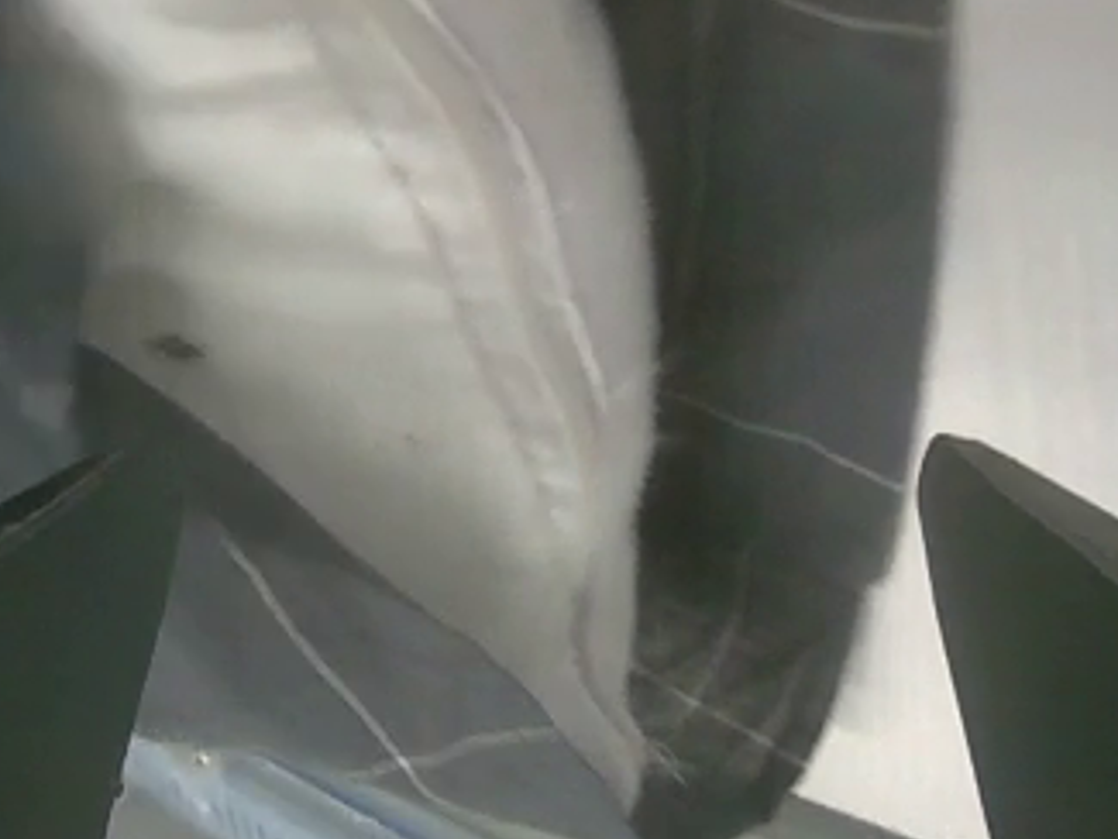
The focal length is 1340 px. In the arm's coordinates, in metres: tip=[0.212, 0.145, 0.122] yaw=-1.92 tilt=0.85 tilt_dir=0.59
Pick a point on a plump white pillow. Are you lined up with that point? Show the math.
Plump white pillow: pixel (311, 153)
Spot straight below the gripper: (1001, 204)
Offset right in the picture ≈ -0.043 m
Offset up in the picture ≈ 0.025 m
Picture right, in the arm's axes = (cos(yaw), sin(yaw)) = (cos(-1.92), sin(-1.92)) = (-0.342, -0.940)
Picture up, in the arm's axes = (-sin(yaw), cos(yaw)) = (0.940, -0.342)
Move = offset right × picture right + offset up × picture up = -0.043 × (-0.342, -0.940) + 0.025 × (0.940, -0.342) = (0.038, 0.032) m
Target = tip + move = (0.212, 0.145) + (0.038, 0.032) = (0.250, 0.177) m
Distance to move = √(0.038² + 0.032²) = 0.050 m
Lined up (within 0.02 m)? 0.050 ≥ 0.02, so no
